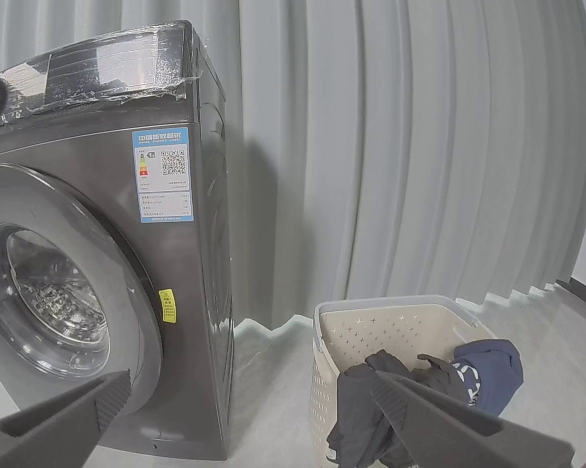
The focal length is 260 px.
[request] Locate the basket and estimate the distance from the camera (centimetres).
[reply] 405,340, 65.3 cm
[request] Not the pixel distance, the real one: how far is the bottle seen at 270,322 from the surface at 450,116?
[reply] bottle not found
